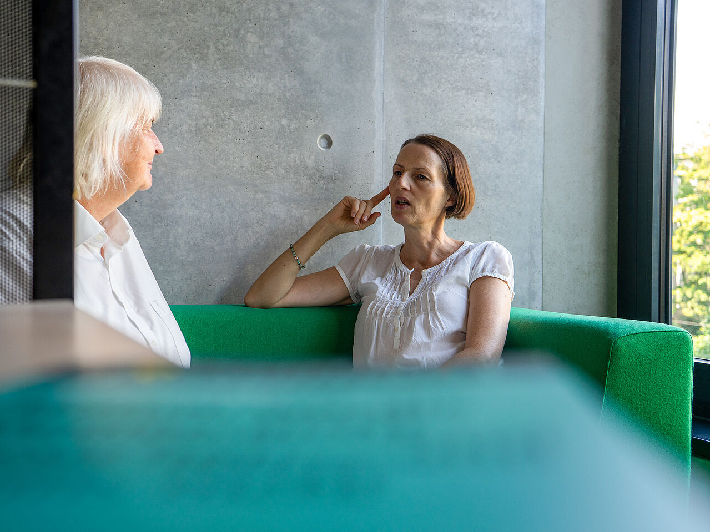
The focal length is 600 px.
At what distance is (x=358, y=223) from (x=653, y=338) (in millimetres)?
935

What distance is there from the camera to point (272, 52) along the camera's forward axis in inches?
78.0

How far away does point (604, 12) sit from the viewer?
2.52 meters

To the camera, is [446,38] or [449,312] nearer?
[449,312]

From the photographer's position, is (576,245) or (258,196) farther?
(576,245)

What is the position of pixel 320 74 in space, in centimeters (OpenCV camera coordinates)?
(-12, -66, 204)

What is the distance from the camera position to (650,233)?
2396mm

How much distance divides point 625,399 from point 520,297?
1.11m

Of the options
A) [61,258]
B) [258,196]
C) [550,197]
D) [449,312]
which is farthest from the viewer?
[550,197]

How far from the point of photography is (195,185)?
1900 mm

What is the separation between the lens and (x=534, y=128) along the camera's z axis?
241cm

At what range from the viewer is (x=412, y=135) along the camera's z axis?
7.21 feet

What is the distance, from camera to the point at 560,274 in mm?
2471

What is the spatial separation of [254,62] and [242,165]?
0.34m

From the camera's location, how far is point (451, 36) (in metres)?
2.27

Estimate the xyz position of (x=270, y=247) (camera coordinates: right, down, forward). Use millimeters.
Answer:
(-283, -63, 2004)

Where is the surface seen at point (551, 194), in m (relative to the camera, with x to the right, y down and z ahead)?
(0.80, -0.29, 2.45)

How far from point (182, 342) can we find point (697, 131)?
1.98 m

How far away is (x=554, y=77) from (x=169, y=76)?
1518 millimetres

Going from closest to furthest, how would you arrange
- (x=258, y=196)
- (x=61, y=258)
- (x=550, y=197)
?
1. (x=61, y=258)
2. (x=258, y=196)
3. (x=550, y=197)

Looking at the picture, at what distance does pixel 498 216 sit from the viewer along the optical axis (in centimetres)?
233

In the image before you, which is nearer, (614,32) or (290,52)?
(290,52)

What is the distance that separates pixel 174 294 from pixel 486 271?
3.17 ft
